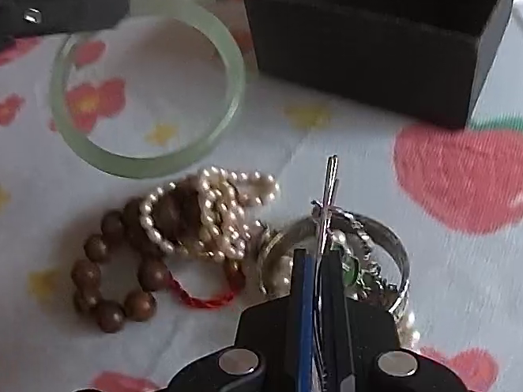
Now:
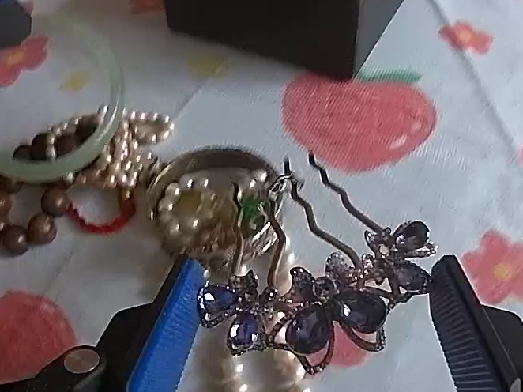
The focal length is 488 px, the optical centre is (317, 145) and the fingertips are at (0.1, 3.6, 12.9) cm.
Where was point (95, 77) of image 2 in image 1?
[184, 127]
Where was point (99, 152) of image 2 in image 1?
[202, 220]
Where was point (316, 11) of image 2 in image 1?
[429, 59]
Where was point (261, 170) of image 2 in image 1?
[380, 235]
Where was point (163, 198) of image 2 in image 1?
[276, 271]
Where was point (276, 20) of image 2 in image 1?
[384, 68]
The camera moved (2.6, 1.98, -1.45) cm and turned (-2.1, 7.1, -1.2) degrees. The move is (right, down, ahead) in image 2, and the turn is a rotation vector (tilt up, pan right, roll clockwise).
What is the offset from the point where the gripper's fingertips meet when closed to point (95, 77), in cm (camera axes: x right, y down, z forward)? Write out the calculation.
Same point in image 1: (184, 127)
Lens distortion: too large to triangulate
Depth ≈ 26.6 cm
Right of the camera ≈ -13.1 cm
Down from the camera ≈ -4.0 cm
From the fingertips = (right, down, depth) − fingertips = (-13.1, -4.0, 26.6) − (0.1, 3.6, 12.9) = (-13.2, -7.6, 13.7) cm
Between the fingers? no
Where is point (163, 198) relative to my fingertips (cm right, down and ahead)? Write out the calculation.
Same point in image 1: (276, 271)
Lens distortion: small
With the camera's turn undone = (276, 271) rotated by (2.1, -7.1, 1.2) degrees = (212, 253)
Parallax in y = 253 − 198 = 55 px
Pixels from centre = 253 − 145 = 108 px
Depth = (focal length × move down − pixels from centre × move ahead) / parallax = (488 × 1.98 − 108 × (-1.45)) / 55 = (966.24 − (-156.6)) / 55 = 1122.84 / 55 = 20.4 cm
Right of the camera ≈ -6.7 cm
Down from the camera ≈ 2.3 cm
From the fingertips = (right, down, depth) − fingertips = (-6.7, 2.3, 20.4) − (0.1, 3.6, 12.9) = (-6.8, -1.3, 7.5) cm
Between the fingers? no
